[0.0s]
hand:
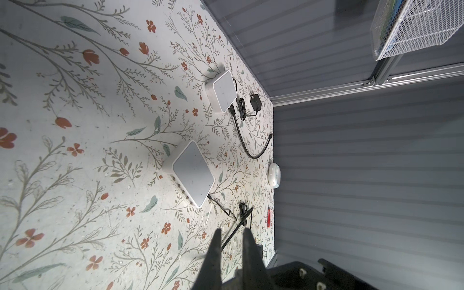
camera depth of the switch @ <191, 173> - 28.2 centimeters
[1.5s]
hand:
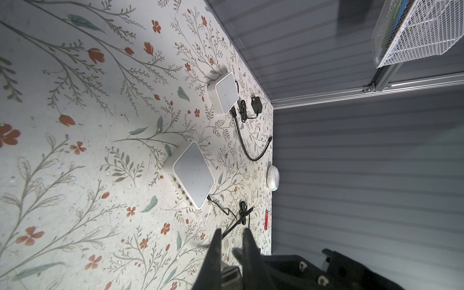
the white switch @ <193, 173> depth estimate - 28.3 centimeters
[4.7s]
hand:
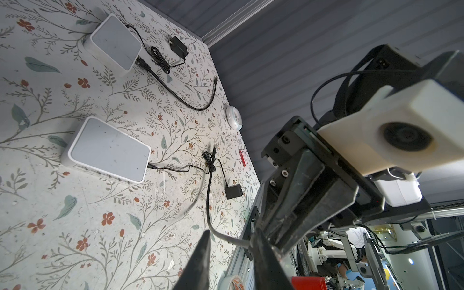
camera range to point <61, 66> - 23.8 centimeters
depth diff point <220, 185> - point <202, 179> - 7.4 centimeters
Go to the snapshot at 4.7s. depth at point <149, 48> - 42.0 centimeters
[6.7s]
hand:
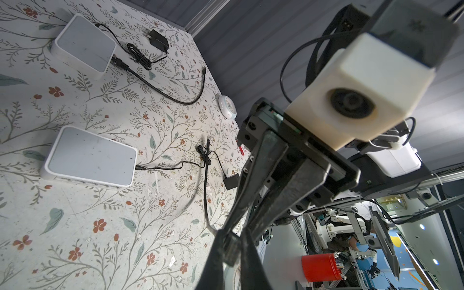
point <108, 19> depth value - 38.5 centimeters
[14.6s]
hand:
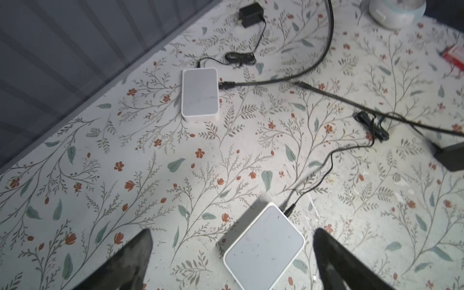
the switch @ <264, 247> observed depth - 22.7 centimeters
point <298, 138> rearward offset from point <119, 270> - 23.3 centimeters
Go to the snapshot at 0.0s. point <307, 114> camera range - 82.9 centimeters
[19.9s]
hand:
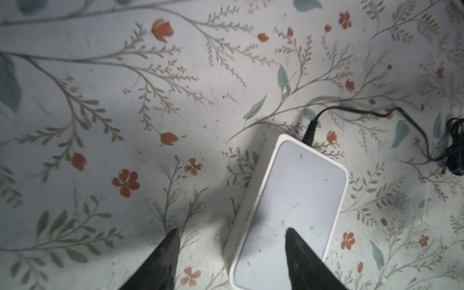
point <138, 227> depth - 11.3 centimeters
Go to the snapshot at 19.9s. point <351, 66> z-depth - 16.1 centimeters
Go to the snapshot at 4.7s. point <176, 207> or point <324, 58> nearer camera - point <176, 207>
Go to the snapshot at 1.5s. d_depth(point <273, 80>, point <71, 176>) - 56.2 centimeters
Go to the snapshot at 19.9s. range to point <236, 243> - 11.3 centimeters
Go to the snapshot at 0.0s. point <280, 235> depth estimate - 81.4 centimeters
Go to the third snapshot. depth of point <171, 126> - 40.3 centimeters
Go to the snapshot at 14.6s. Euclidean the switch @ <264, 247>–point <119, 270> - 20.2 centimeters
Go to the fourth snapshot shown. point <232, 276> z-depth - 37.7 centimeters
